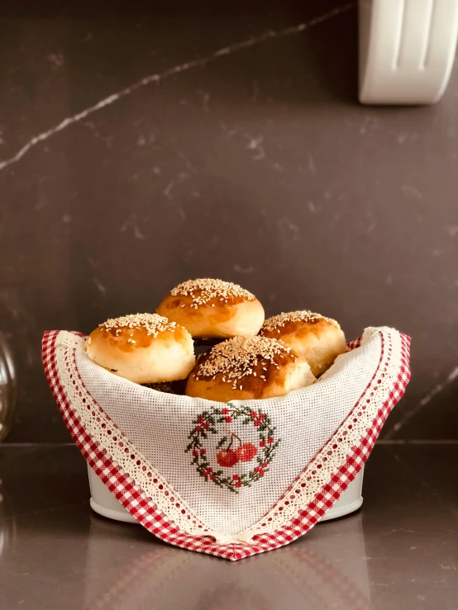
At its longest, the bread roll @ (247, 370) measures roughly 9 cm.
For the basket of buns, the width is 24 cm.
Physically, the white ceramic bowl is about 21 cm in length.
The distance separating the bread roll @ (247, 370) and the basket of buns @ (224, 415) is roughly 5 cm.
